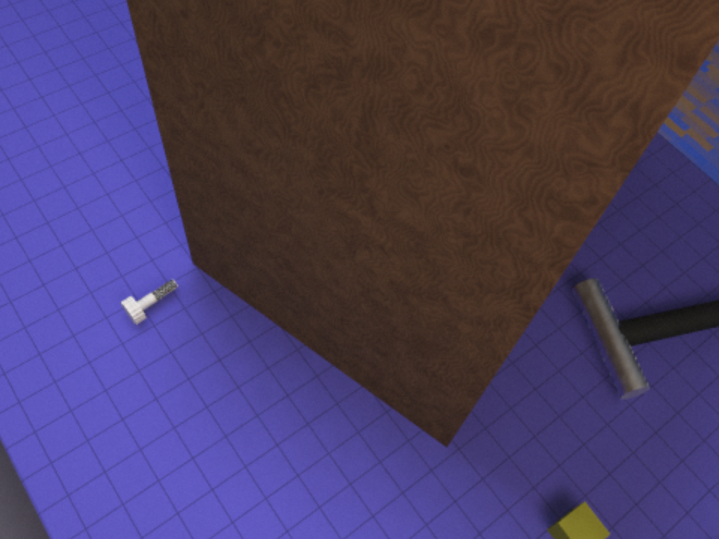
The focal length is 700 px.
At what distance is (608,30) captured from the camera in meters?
0.225

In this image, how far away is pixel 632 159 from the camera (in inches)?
10.10

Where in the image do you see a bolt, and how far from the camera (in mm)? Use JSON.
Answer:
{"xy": [146, 301], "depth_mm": 617}

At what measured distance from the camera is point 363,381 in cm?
60.0

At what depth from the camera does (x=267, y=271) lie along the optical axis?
55.7cm

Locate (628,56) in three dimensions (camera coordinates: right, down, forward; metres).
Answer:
(0.089, -0.071, 0.227)

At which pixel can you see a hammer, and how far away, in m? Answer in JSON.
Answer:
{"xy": [689, 321], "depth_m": 0.641}

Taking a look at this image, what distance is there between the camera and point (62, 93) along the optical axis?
0.749m

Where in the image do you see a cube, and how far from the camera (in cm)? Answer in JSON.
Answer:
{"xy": [578, 532], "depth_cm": 53.6}

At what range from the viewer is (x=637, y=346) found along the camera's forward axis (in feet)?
2.135

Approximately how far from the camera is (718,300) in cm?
66.0

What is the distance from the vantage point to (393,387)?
0.567 metres
